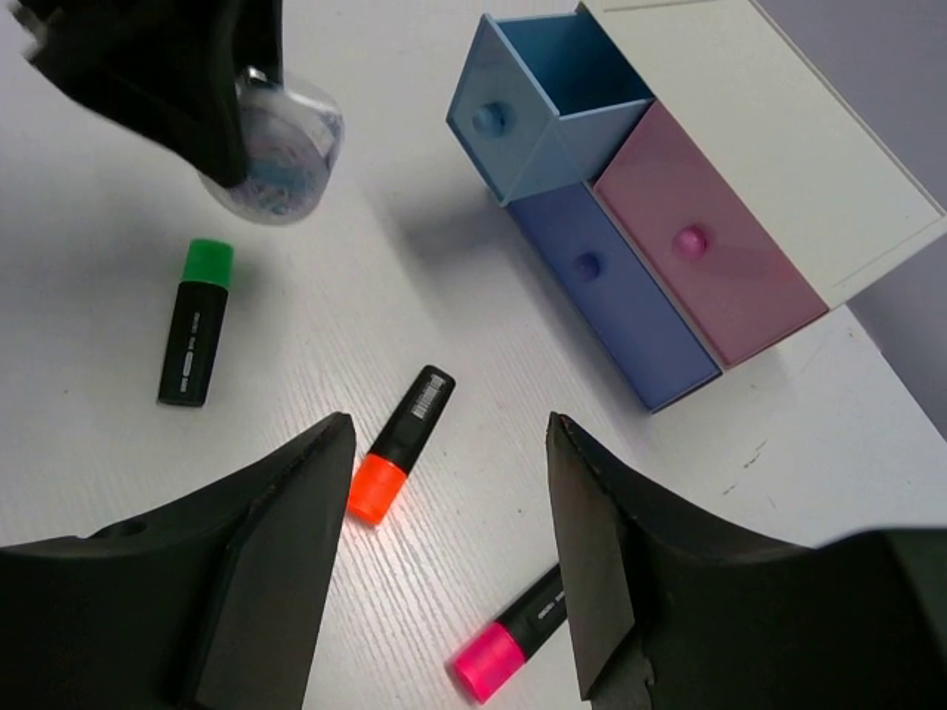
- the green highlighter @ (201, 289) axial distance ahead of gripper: 0.17 m
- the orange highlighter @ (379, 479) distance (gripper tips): 0.19 m
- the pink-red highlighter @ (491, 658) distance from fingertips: 0.21 m
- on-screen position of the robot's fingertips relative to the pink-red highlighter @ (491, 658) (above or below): above
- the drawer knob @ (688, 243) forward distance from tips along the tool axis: 0.19 m
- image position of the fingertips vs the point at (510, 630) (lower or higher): higher
